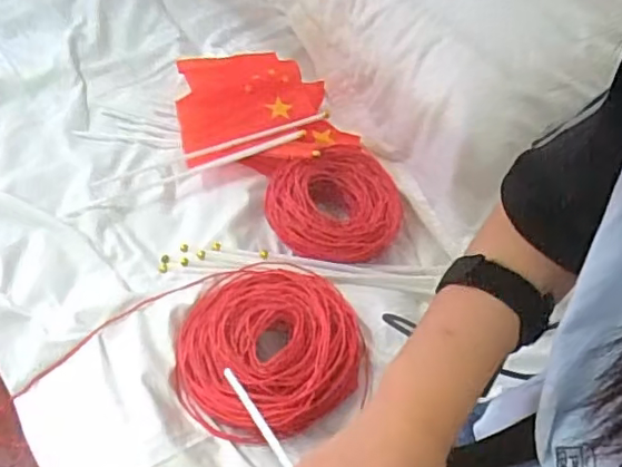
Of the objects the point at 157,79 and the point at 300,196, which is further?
the point at 157,79

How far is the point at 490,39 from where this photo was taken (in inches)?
28.45

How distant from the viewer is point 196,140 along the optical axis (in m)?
0.737

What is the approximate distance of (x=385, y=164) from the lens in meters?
0.770

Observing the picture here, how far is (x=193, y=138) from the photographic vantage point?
739 millimetres

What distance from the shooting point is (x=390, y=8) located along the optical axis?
2.662 feet

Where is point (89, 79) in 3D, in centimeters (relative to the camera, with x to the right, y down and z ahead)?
(-28.8, -20.0, 83.8)

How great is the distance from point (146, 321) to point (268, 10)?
1.974ft

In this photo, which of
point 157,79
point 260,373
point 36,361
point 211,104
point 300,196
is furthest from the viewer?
point 157,79

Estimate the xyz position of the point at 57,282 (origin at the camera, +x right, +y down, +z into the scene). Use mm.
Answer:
(-262, 51, 664)

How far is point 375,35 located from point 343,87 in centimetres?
8.3

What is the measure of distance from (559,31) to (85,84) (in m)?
0.589

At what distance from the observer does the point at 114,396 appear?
569mm

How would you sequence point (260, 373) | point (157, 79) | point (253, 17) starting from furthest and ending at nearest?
point (253, 17) → point (157, 79) → point (260, 373)

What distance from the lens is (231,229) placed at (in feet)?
2.254

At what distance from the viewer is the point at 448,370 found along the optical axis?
1.136 ft

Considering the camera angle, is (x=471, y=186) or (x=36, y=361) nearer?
(x=36, y=361)

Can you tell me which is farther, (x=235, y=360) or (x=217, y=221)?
(x=217, y=221)

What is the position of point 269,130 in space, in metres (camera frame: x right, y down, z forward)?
(-0.047, -0.118, 0.738)

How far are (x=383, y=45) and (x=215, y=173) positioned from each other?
276 mm

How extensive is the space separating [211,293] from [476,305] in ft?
1.049

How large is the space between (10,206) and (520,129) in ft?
1.835

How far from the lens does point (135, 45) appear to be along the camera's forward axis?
2.870 feet
